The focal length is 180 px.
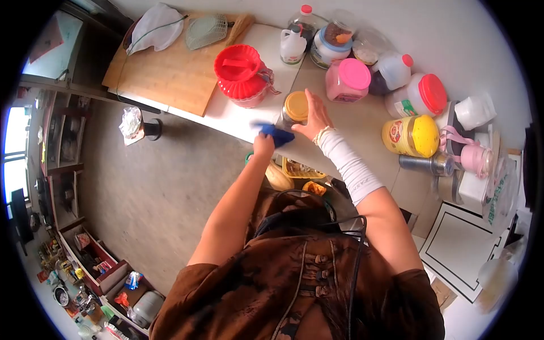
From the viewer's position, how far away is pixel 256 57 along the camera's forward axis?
1.325 ft

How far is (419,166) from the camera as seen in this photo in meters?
0.51

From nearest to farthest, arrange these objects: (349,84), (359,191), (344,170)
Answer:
1. (359,191)
2. (344,170)
3. (349,84)

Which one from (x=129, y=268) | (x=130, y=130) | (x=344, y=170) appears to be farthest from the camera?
(x=129, y=268)

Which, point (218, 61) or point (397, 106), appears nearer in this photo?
point (218, 61)

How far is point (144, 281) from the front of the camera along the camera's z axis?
1532mm

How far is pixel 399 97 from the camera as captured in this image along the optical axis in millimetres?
505

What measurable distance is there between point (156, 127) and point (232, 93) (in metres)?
1.25

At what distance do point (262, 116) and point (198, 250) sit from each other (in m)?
0.51

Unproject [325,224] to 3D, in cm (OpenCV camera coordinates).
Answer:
(14.2, 14.8, 42.5)

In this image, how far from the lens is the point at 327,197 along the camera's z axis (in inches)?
49.99

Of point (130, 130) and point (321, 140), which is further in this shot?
point (130, 130)

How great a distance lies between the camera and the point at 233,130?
63.1 cm

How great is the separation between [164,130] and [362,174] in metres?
1.57

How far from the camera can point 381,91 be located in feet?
1.88

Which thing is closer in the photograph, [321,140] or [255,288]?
[255,288]

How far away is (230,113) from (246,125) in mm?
86

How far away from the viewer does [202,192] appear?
136.2cm

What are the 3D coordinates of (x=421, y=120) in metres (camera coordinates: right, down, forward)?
(0.498, -0.159, 0.399)

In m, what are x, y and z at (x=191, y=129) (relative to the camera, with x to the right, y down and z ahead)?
(-0.673, -0.328, 1.332)

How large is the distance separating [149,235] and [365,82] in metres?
2.20

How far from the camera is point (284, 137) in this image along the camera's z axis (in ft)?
1.98

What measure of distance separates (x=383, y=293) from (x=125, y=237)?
2.50 metres
